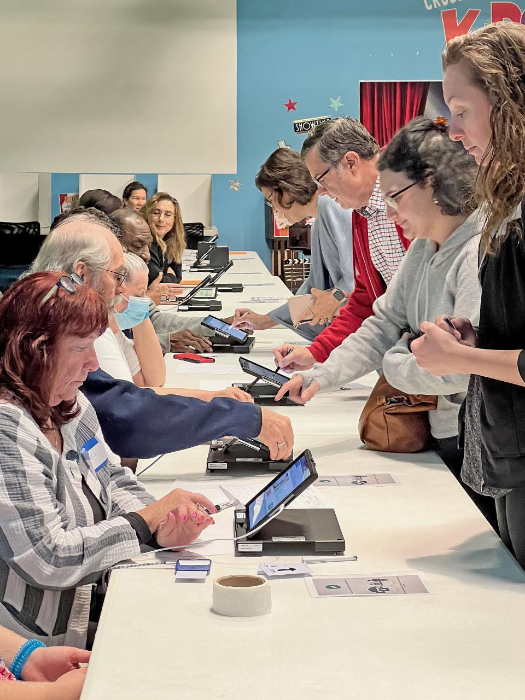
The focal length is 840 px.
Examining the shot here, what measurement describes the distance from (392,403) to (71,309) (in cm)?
96

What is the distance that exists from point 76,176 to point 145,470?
24.3 feet

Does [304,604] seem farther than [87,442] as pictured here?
No

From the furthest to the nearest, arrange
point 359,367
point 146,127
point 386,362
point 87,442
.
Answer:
point 146,127, point 359,367, point 386,362, point 87,442

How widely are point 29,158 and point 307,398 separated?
284 inches

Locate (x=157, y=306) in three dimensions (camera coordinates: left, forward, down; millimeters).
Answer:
(618, 4945, -257)

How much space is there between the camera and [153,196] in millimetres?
7398

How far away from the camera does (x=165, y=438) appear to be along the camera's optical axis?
2.05 m

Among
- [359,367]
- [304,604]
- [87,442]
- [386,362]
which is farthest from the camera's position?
[359,367]

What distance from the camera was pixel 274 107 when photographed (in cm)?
937

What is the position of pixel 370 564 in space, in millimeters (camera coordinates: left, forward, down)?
(-195, 1512, 386)

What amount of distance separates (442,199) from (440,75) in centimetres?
784

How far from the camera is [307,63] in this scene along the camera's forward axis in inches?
366

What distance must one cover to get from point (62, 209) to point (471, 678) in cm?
858

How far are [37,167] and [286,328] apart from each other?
5347 millimetres

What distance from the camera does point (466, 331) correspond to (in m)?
1.62

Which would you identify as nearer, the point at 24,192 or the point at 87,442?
the point at 87,442

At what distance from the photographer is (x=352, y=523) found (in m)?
1.72

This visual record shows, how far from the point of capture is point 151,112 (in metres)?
8.93

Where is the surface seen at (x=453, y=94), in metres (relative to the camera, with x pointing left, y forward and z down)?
(-0.35, 1.55, -0.47)

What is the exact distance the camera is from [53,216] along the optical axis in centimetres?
914

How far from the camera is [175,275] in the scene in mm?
6402

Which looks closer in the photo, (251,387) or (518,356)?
(518,356)
